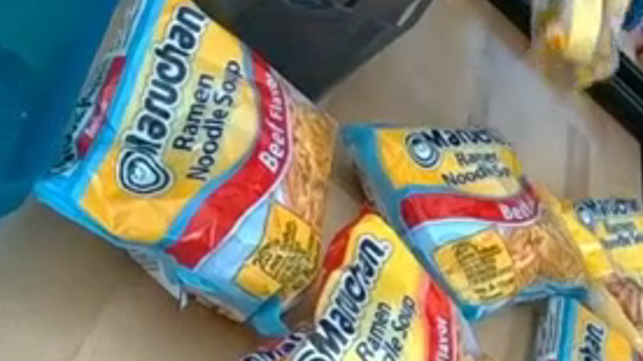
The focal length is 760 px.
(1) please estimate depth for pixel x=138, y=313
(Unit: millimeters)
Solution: 281 millimeters
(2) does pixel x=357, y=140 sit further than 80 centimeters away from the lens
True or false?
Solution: false
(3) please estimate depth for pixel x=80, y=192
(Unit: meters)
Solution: 0.247 meters
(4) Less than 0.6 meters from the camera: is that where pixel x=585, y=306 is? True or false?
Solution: true
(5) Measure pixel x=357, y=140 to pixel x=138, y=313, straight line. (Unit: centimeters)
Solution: 15.0 centimeters
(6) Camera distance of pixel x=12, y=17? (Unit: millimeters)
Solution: 301 millimeters
